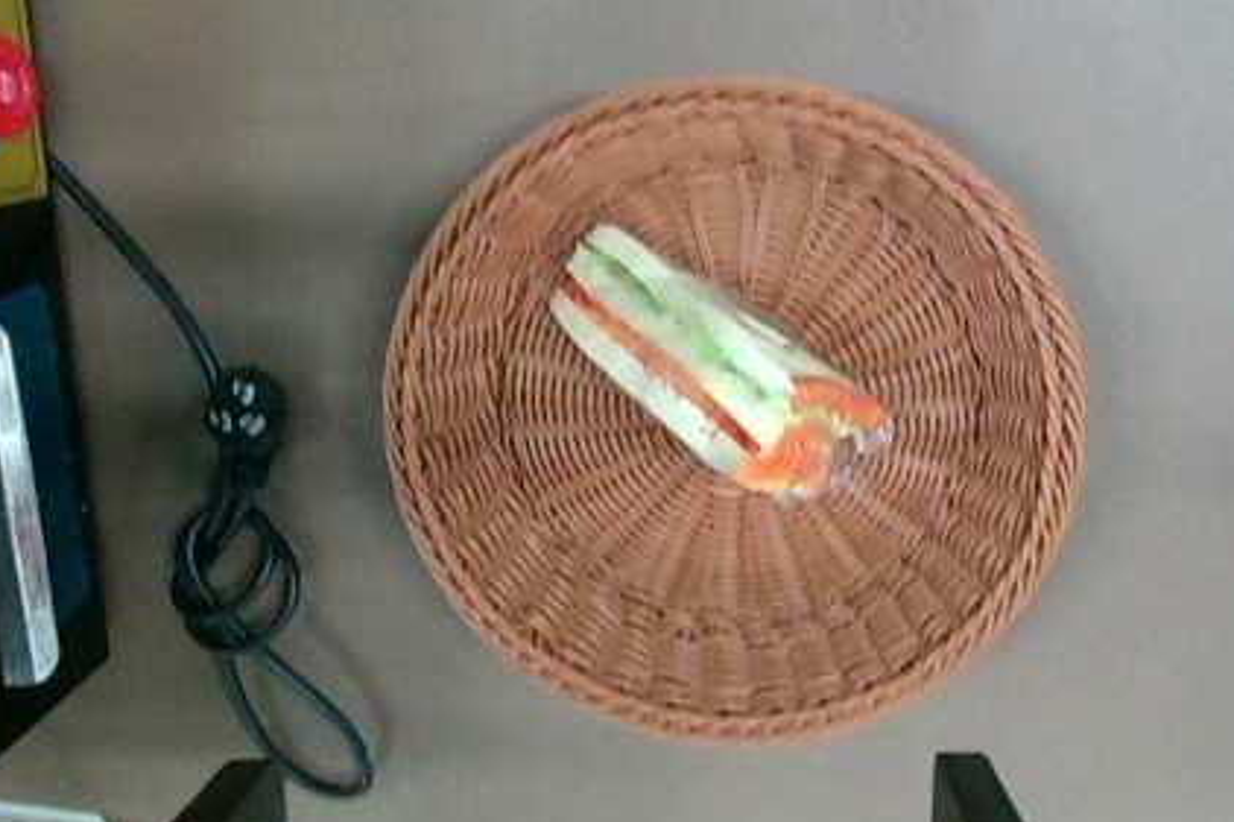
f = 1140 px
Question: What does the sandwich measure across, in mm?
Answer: 53 mm

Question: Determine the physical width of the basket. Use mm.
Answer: 293 mm

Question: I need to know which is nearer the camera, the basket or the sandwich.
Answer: the sandwich

